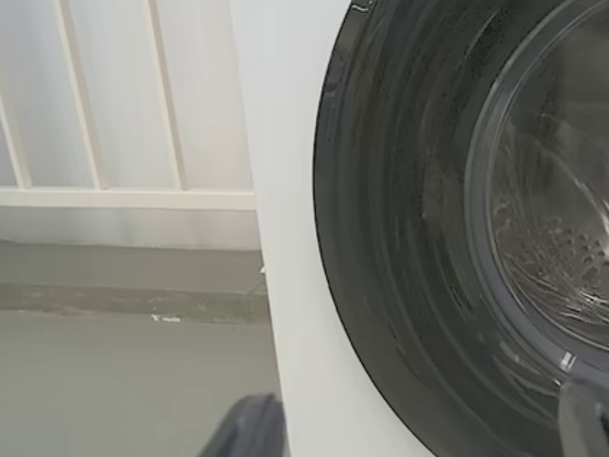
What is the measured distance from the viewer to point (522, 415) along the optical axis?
17.11 inches

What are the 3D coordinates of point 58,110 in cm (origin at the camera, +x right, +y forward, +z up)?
(-44.0, 142.1, 21.0)

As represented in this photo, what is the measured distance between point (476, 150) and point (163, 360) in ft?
3.04

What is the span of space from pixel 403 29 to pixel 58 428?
0.90 metres

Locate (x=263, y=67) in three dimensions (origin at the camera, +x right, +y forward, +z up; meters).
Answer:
(-0.023, 0.444, 0.095)

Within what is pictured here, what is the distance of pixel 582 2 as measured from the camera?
1.250ft

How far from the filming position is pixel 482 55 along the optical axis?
397 millimetres

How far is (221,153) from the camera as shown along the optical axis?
131.8 cm

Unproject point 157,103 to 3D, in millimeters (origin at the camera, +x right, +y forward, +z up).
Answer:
(-250, 1335, 214)

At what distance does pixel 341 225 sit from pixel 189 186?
3.202 ft

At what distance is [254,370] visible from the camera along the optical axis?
3.841 feet

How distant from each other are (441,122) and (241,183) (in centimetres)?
92.5

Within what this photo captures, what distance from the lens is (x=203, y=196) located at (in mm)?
1333

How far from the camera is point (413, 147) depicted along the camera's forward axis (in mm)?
417

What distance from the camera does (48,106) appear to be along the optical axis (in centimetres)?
142.5

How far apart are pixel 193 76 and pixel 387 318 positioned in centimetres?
93.2

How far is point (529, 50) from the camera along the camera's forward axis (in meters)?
0.40
